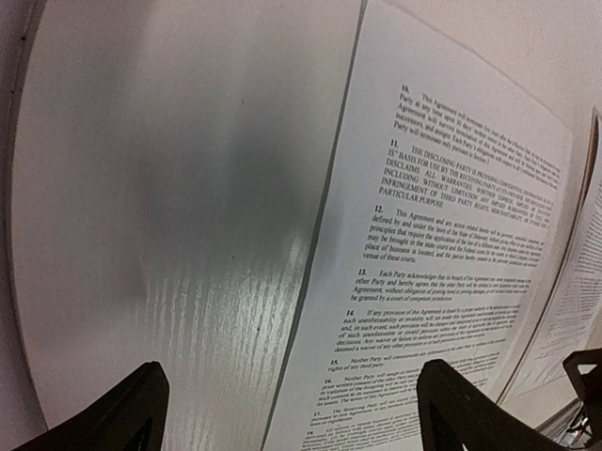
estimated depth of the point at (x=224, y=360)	14.2 cm
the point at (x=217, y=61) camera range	11.0 cm
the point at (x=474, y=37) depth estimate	14.0 cm
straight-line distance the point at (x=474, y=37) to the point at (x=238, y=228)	16.5 cm
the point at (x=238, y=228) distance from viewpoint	12.9 cm
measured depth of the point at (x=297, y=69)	12.0 cm
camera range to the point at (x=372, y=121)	13.5 cm
